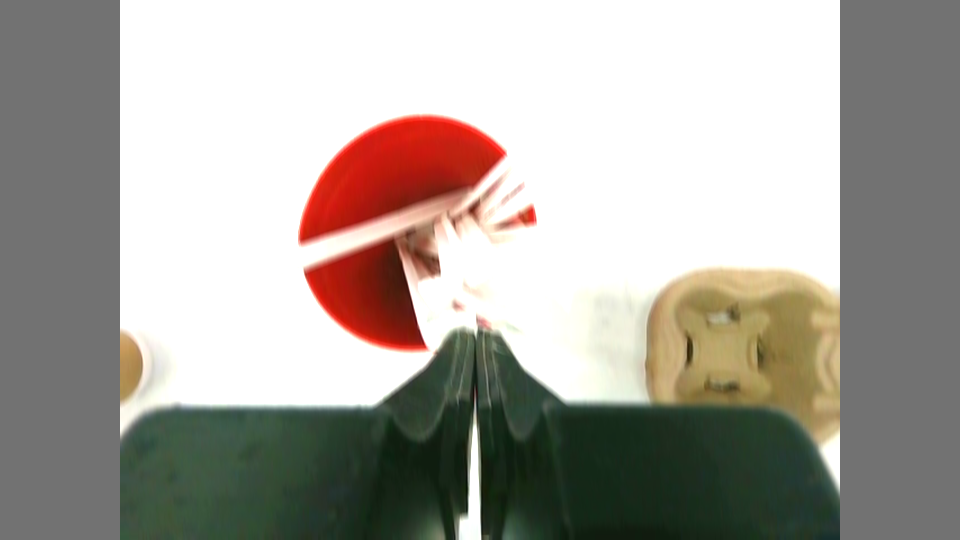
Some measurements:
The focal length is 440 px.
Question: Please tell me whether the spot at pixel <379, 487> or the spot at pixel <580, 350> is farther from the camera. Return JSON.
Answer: {"result": "spot at pixel <580, 350>"}

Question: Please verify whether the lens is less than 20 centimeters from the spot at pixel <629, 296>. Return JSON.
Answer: {"result": false}

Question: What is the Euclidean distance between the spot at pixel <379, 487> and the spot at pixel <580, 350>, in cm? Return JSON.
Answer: {"result_cm": 30.3}

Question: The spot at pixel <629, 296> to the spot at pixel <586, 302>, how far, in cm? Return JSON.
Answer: {"result_cm": 3.1}

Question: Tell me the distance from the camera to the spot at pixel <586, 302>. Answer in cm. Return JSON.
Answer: {"result_cm": 32.5}

